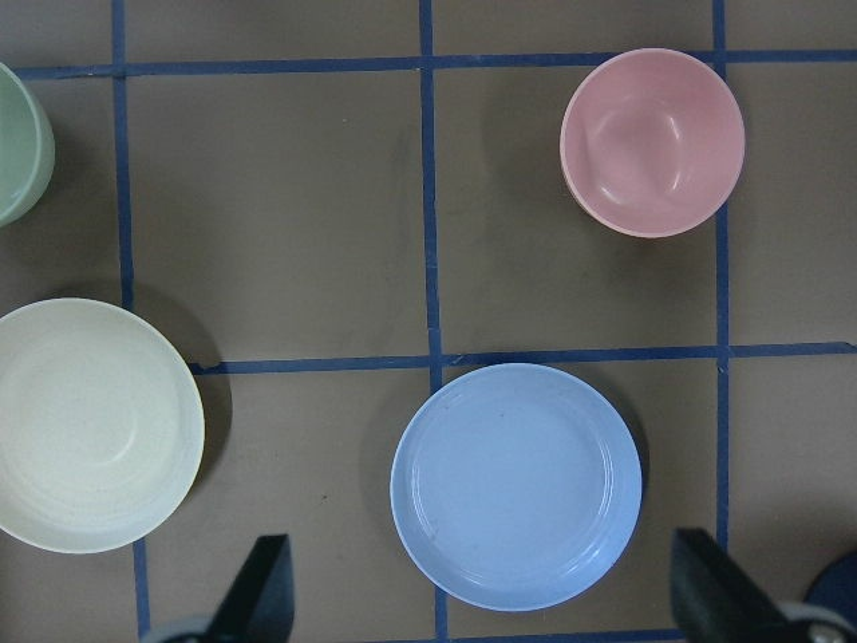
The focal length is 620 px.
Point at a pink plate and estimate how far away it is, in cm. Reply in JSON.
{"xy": [652, 126], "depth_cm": 49.6}
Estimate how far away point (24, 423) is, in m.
0.50
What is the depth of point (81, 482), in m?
0.50
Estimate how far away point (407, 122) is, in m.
0.50
